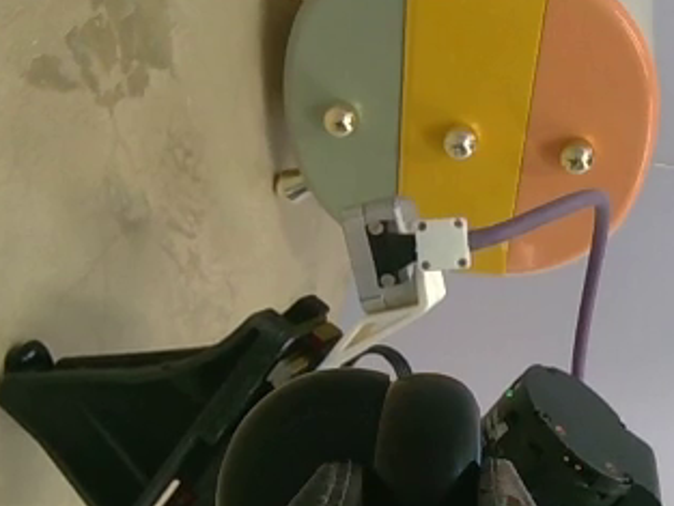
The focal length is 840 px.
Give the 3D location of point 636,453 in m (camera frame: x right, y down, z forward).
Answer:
(0.110, 0.073, 0.291)

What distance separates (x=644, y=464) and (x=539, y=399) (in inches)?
2.01

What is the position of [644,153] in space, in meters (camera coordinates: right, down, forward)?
(0.192, -0.062, 0.509)

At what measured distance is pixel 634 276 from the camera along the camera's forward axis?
0.90 m

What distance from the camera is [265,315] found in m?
0.31

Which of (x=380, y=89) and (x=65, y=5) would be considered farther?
(x=380, y=89)

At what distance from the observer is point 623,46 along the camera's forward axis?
0.48m

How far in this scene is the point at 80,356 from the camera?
0.41 meters

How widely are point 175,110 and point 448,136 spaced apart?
166mm

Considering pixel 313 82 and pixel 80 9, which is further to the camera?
pixel 313 82

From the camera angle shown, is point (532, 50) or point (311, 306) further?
point (532, 50)

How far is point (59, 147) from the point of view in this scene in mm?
368

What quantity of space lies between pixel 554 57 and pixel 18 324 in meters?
0.32

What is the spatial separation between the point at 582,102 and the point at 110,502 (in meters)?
0.35

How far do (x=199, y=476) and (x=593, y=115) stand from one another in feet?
1.06

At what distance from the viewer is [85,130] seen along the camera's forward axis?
1.257 feet

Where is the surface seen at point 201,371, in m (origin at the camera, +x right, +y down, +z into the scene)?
(-0.048, 0.043, 0.311)

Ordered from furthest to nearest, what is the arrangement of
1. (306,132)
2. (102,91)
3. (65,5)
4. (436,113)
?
(306,132) → (436,113) → (102,91) → (65,5)

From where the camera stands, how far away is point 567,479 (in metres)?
0.27

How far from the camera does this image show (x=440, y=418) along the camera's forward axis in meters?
0.14

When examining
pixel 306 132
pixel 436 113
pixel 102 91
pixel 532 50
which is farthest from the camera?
pixel 306 132

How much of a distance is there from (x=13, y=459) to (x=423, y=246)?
0.652 ft

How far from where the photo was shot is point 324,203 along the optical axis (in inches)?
23.61
